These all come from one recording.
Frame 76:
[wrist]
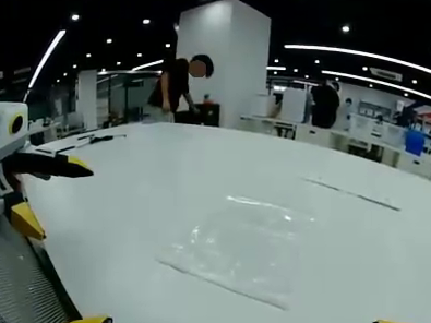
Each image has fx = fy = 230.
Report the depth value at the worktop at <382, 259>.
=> 0.25 m
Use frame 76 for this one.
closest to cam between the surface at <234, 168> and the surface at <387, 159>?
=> the surface at <234, 168>
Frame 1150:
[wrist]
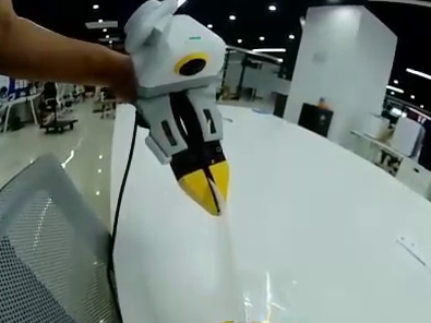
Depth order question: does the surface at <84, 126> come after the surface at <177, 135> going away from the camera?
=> yes
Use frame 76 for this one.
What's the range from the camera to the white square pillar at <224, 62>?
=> 2.52 m
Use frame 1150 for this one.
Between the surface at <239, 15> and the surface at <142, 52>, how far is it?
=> 5.84 m
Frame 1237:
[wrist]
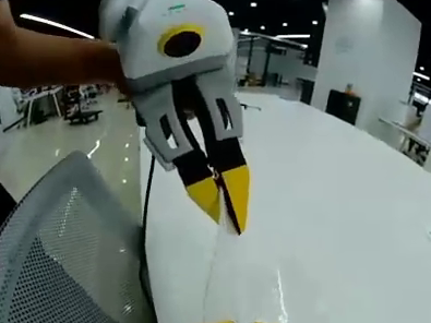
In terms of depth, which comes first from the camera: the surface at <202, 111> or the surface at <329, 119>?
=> the surface at <202, 111>
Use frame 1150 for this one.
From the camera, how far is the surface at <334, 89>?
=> 2.43 m
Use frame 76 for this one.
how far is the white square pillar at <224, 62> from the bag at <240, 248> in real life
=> 2.57 m
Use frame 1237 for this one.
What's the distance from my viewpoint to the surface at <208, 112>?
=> 0.17 m
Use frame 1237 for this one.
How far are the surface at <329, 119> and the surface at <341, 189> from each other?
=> 0.93 m
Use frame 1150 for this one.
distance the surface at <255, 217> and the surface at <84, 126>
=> 4.49 m
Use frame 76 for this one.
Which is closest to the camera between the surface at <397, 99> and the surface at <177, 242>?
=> the surface at <177, 242>
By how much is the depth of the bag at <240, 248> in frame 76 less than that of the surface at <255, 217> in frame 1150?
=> 0.12 m
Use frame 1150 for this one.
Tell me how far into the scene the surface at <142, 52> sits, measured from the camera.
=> 0.16 m
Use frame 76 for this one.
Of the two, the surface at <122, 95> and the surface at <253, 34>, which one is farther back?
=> the surface at <122, 95>
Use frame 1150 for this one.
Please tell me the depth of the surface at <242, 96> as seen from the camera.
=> 5.33 m
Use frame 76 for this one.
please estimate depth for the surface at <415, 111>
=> 3.55 m
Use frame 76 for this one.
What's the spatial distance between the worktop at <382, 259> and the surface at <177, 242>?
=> 0.31 m
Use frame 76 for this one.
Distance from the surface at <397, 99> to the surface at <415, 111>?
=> 0.52 m
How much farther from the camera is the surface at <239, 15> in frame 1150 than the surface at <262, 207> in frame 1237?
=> 4.38 m
